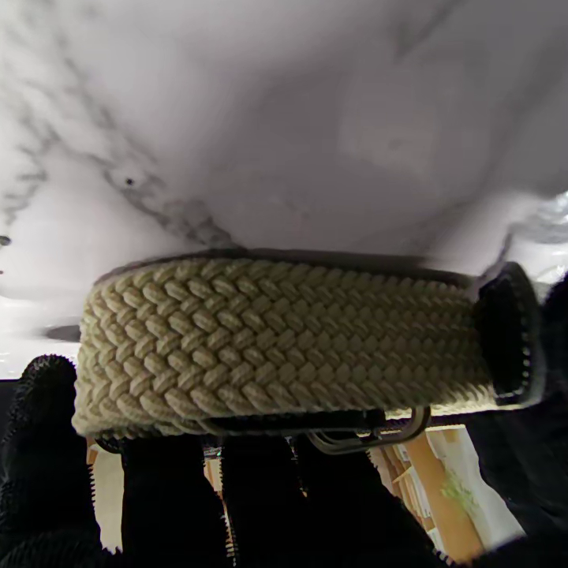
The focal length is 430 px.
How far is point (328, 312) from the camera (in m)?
0.079
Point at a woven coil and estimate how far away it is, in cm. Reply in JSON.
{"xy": [223, 336], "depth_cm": 7.3}
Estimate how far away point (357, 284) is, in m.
0.083
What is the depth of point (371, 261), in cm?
10.2
